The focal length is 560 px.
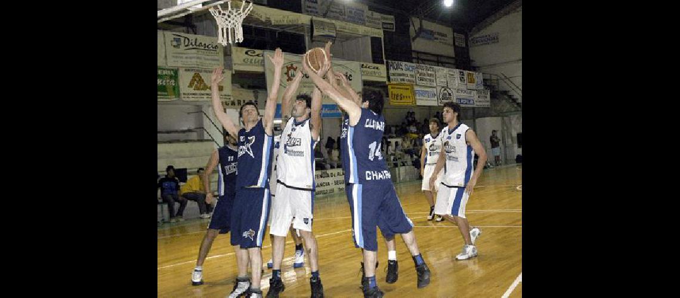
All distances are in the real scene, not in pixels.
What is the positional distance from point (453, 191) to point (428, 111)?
21205 mm

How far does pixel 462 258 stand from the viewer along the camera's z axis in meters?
6.18

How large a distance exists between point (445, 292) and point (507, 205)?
7.16 metres

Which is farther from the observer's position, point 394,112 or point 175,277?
point 394,112

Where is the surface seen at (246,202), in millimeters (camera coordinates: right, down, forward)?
(-784, 446, 4680)

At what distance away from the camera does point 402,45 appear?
87.0 ft

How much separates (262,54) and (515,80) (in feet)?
57.3

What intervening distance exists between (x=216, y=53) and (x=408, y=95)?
30.2 feet

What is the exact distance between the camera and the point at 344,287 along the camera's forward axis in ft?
17.1

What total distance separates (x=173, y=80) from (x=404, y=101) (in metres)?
10.2

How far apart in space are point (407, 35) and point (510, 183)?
12.2 metres

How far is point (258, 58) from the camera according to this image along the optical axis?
55.1 feet

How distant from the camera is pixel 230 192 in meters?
5.63

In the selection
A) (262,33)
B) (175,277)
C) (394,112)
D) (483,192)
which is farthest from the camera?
(394,112)

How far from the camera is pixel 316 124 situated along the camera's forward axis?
4.97 meters

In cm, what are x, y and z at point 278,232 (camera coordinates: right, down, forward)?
(-52, 70, 475)

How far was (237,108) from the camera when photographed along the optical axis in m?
17.0

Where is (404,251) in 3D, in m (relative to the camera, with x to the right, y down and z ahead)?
(0.81, 1.28, 7.01)

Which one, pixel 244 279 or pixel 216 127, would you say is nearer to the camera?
pixel 244 279

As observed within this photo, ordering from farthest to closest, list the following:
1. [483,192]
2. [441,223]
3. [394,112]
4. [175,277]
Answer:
[394,112], [483,192], [441,223], [175,277]

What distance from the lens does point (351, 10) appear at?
22188 mm

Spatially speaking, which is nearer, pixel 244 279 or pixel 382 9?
pixel 244 279

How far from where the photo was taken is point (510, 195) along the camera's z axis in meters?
13.4
